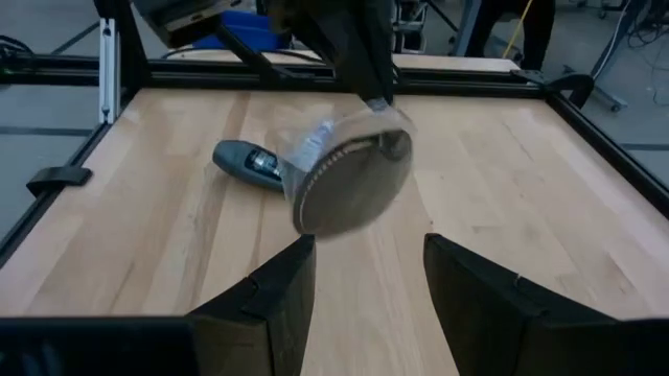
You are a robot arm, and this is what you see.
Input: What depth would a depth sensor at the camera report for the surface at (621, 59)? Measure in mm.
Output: About 3216 millimeters.
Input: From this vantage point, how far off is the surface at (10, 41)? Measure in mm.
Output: About 570 millimeters.
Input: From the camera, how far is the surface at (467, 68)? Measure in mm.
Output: About 692 millimeters.
